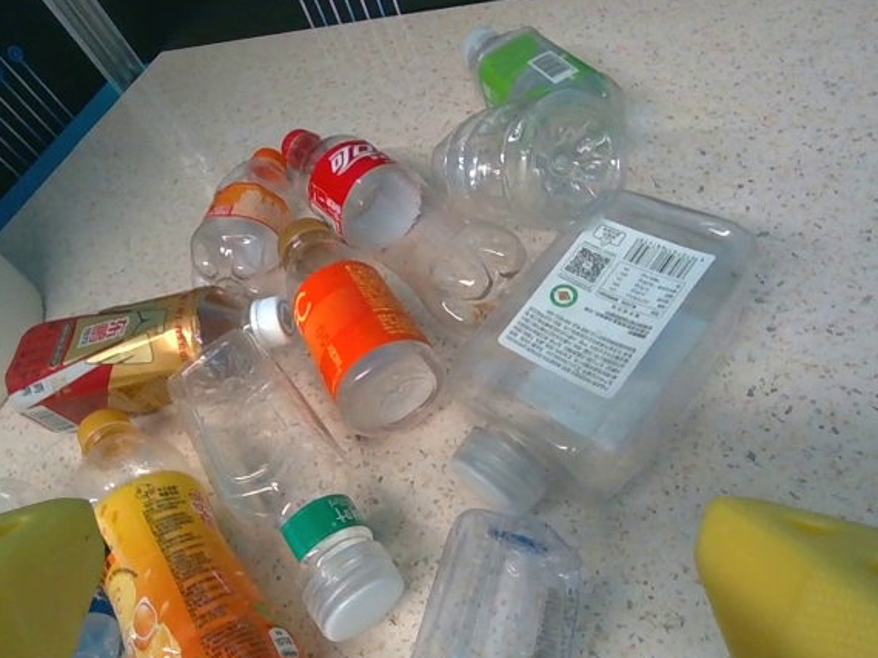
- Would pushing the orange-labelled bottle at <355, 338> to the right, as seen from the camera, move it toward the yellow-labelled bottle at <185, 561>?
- no
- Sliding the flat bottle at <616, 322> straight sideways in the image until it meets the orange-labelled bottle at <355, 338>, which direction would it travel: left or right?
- left
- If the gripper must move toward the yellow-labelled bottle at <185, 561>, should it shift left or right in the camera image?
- left
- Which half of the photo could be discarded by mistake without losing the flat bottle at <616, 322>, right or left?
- left
